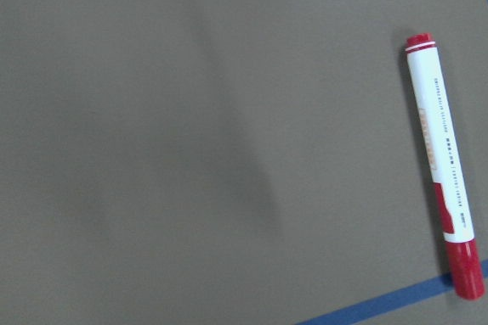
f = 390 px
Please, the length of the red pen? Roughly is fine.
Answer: about 0.15 metres
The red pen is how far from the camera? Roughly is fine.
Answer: about 0.21 metres
